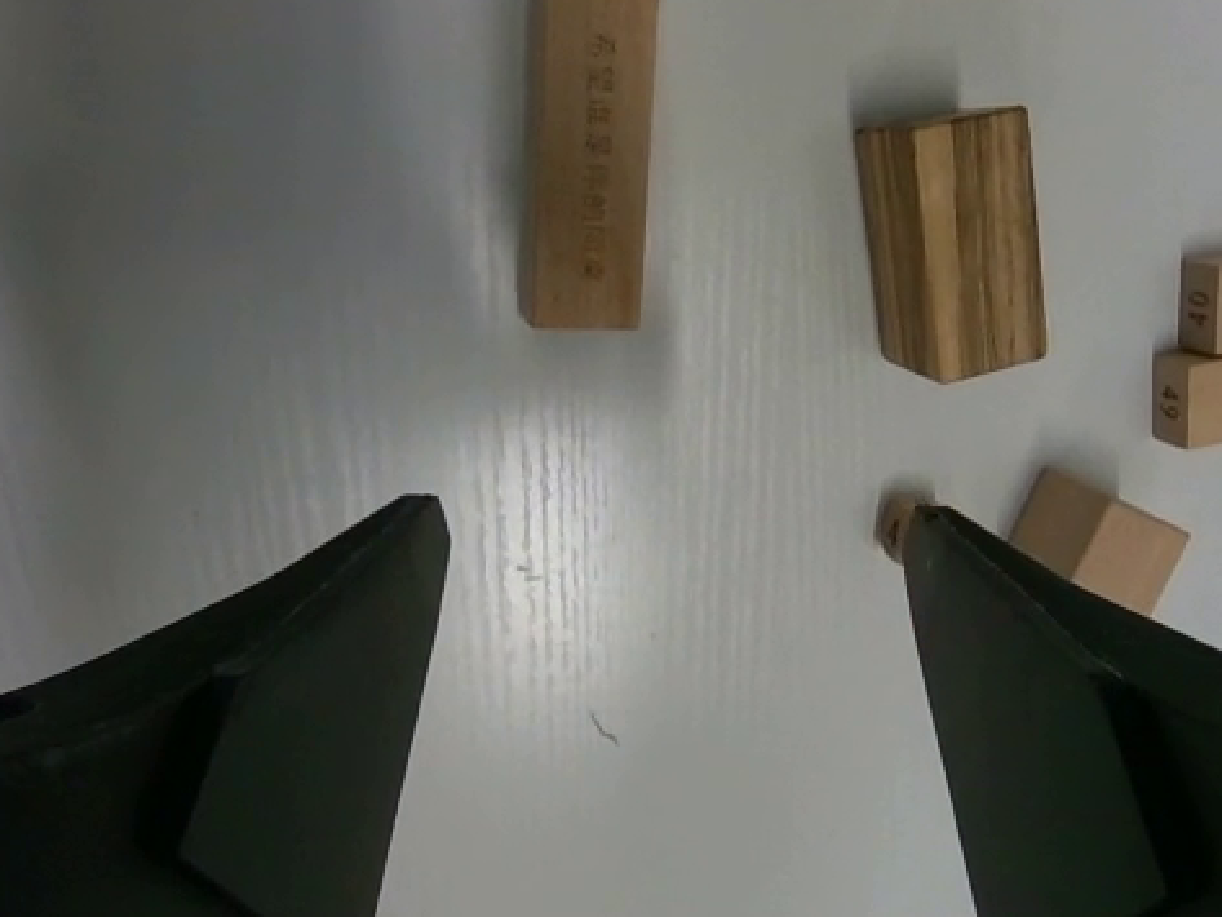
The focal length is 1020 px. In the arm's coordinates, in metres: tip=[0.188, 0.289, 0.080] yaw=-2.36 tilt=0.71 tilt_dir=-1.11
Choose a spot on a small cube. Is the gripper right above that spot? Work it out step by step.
Small cube: pixel (1088, 535)
Where the gripper would land: (559, 403)
Gap right in the image ≈ 0.132 m
Gap up in the image ≈ -0.038 m
Image right, in the arm's axes = (cos(yaw), sin(yaw)) = (cos(-2.36), sin(-2.36)) = (-0.710, -0.704)
Image up, in the arm's axes = (-sin(yaw), cos(yaw)) = (0.704, -0.710)
Move = gap right × image right + gap up × image up = 0.132 × (-0.710, -0.704) + (-0.038) × (0.704, -0.710) = (-0.120, -0.066) m
New position = tip + move = (0.188, 0.289) + (-0.120, -0.066) = (0.068, 0.223) m
Length of the move = √((-0.120)² + (-0.066)²) = 0.137 m
Lined up (within 0.02 m)? 0.137 ≥ 0.02, so no
